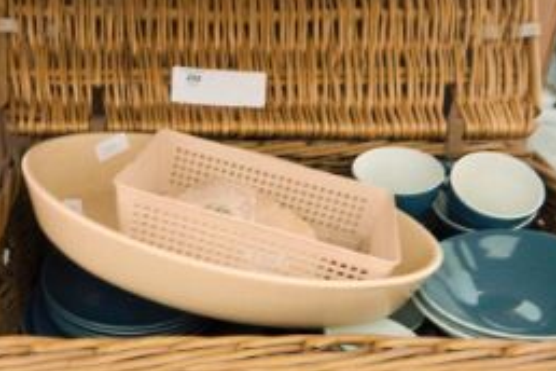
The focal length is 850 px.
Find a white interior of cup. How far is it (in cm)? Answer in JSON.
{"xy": [496, 184], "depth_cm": 83.8}
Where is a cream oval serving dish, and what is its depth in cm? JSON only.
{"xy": [182, 277], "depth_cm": 64.0}
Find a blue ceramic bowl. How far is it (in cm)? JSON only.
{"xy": [524, 285], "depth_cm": 76.7}
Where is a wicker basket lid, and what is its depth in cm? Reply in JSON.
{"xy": [268, 3], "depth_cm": 84.3}
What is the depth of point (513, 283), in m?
0.769
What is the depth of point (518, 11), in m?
0.850
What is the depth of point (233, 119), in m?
0.841
